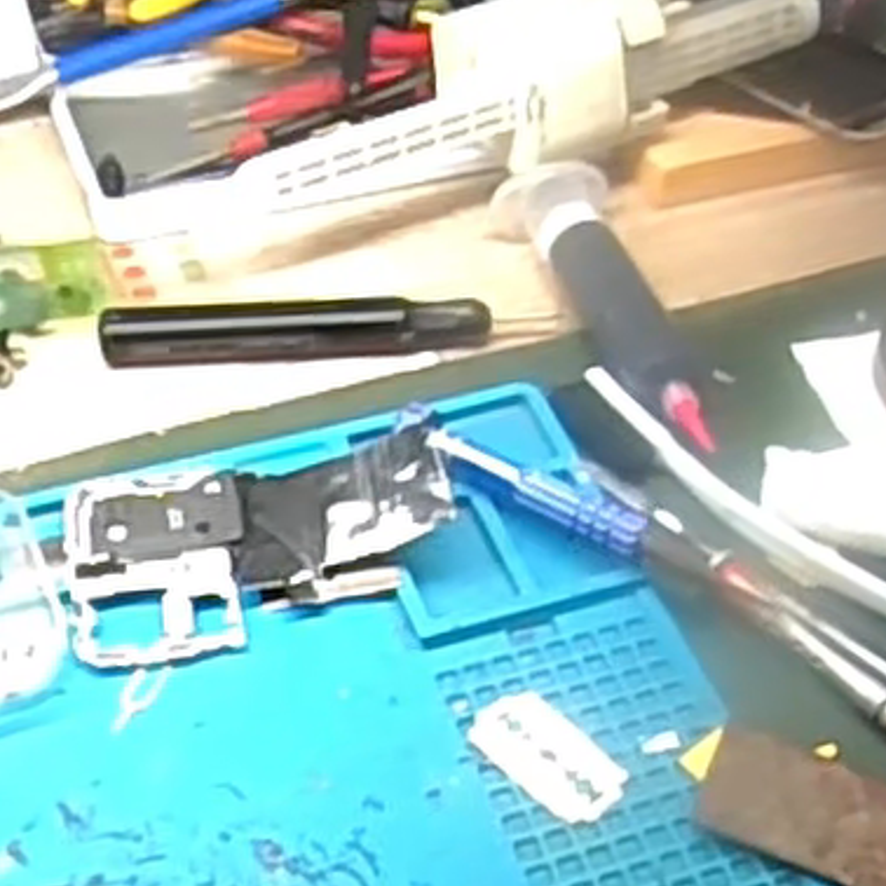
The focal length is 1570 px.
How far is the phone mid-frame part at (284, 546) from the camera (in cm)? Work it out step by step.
Edge pixels: (65, 585), (458, 511)
True size parallel to the image plane ≈ 11.3 cm
Size in pixels = √((458 - 65)² + (585 - 511)²) = 400 px
Distance from the camera = focal length × true size / size in pixels = 1570 × 11.3 / 400 = 44.4 cm
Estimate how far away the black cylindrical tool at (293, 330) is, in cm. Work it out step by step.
Edge pixels: (97, 340), (492, 322)
True size parallel to the image plane ≈ 12.9 cm
Size in pixels = √((492 - 97)² + (340 - 322)²) = 395 px
Distance from the camera = focal length × true size / size in pixels = 1570 × 12.9 / 395 = 51.3 cm
